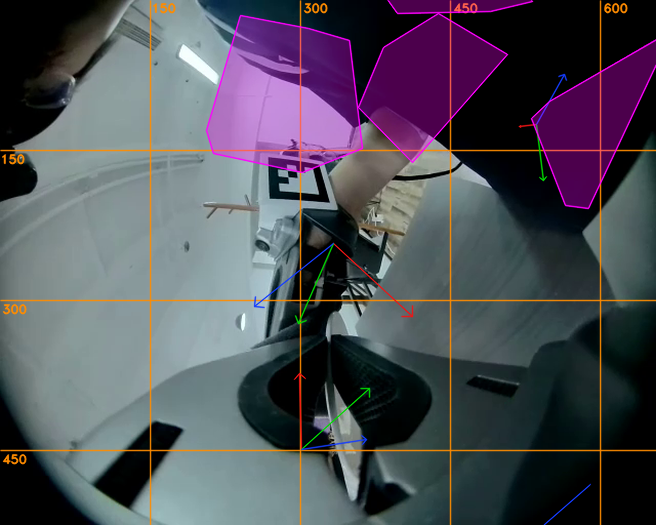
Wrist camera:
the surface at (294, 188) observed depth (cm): 12
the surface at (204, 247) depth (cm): 378
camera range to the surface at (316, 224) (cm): 12
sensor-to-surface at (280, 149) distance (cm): 315
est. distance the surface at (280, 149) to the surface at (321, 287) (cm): 416
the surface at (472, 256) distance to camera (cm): 29
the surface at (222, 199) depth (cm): 334
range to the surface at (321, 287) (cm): 13
